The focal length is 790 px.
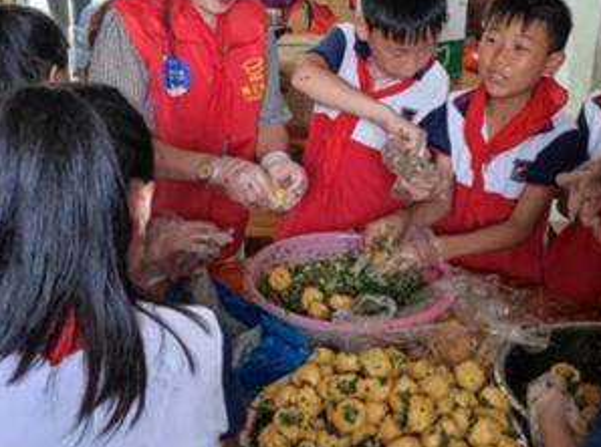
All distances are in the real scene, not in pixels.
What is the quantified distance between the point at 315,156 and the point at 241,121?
13.0 inches

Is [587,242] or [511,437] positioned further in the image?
[587,242]

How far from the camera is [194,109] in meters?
1.90

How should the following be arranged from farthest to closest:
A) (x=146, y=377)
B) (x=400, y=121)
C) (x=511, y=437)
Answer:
(x=400, y=121)
(x=511, y=437)
(x=146, y=377)

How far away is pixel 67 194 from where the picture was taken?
86cm

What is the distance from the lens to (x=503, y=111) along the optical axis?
80.0 inches

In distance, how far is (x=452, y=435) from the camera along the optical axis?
1.30 meters

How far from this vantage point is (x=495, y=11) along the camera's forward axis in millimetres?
2007

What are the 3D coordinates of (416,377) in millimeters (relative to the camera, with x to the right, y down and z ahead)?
(203, 270, 1422)

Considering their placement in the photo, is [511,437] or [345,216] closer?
[511,437]

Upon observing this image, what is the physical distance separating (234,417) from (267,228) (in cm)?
144

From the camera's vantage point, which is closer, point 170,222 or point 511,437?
point 511,437

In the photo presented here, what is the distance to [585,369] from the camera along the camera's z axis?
1.53m

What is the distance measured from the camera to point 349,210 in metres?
2.21

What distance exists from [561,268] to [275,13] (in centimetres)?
248

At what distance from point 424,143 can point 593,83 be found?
2901 millimetres

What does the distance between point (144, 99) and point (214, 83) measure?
185 mm

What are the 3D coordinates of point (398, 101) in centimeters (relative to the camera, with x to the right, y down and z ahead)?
(26, -33, 210)

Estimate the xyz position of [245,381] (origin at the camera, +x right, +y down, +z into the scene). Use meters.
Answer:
(-0.10, 0.29, 1.50)

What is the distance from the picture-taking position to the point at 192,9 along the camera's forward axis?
1827 mm

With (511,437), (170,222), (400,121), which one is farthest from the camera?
(400,121)

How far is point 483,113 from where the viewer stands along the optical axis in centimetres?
205

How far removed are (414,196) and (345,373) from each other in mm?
679
